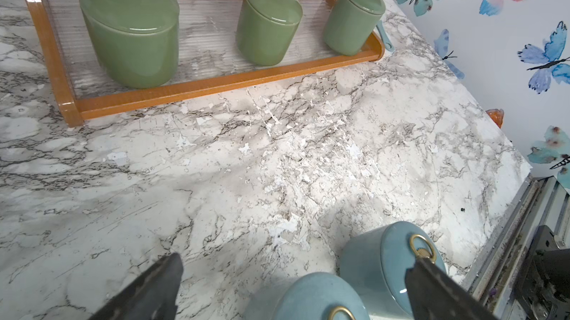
**Question:** Determine the lateral and vertical displacement of the end effector required to align it with the green canister near (358, 9) in the gripper frame. (in centimeters)
**Answer:** Right: 10.2 centimetres, up: 7.6 centimetres

**Question:** Would the gripper still be short of the green canister near (358, 9) after advancing 20 centimetres in the direction it points? Yes or no?
**Answer:** Yes

**Question:** how far to the pale blue canister near (304, 308) from the fingertips
(in centimeters)
**Answer:** 7.7 centimetres

